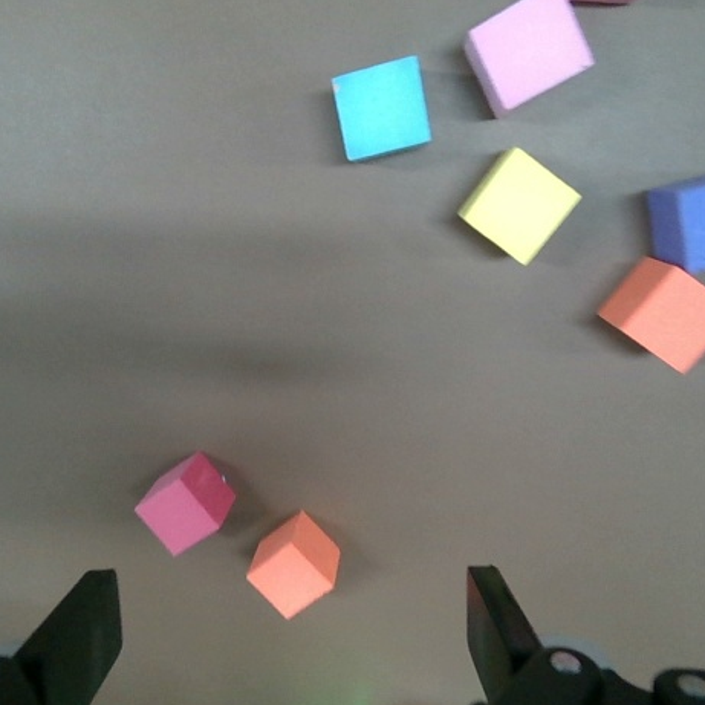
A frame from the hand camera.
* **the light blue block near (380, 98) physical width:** 6.1 cm
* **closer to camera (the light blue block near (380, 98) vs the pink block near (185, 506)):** The light blue block
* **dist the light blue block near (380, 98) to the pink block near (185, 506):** 38.0 cm
